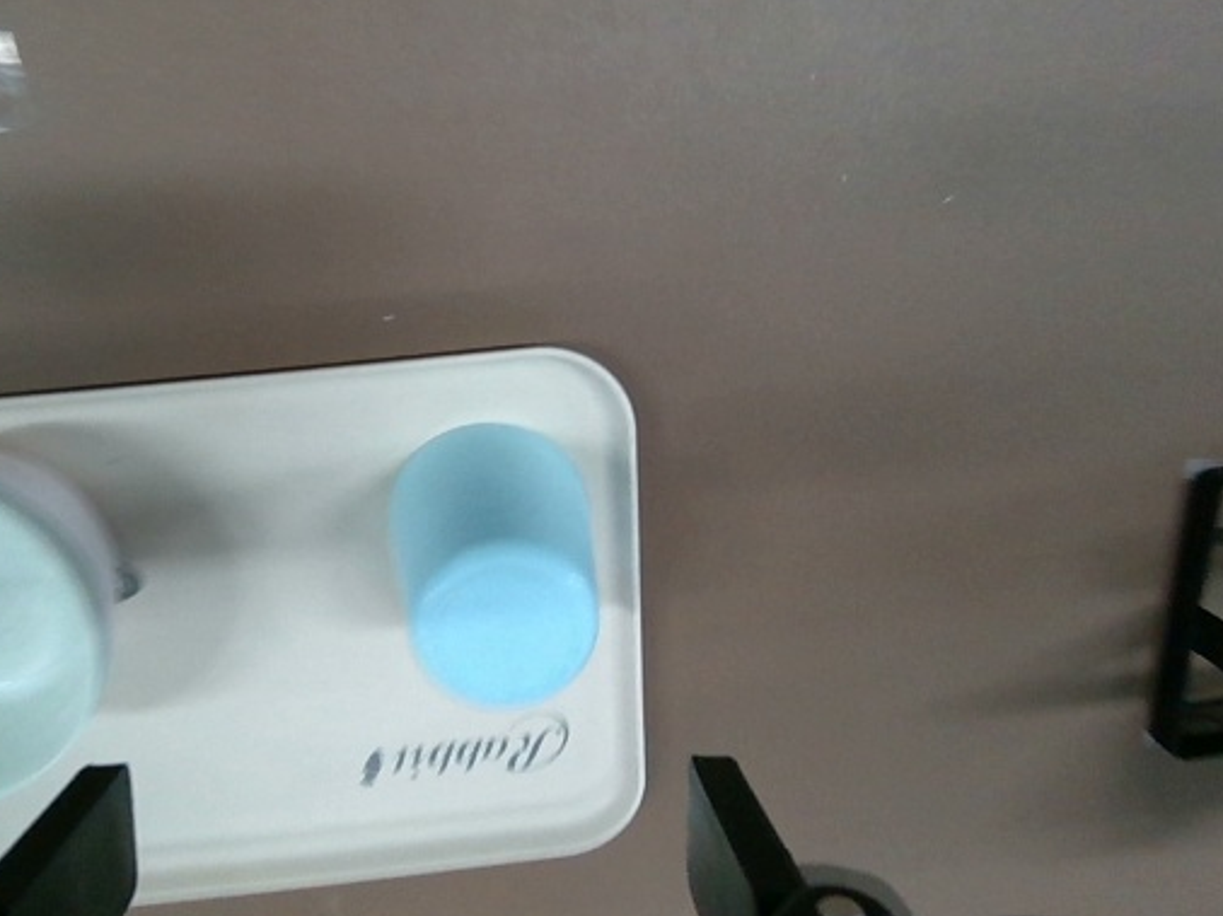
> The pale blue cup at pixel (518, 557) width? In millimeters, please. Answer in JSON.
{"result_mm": 56}
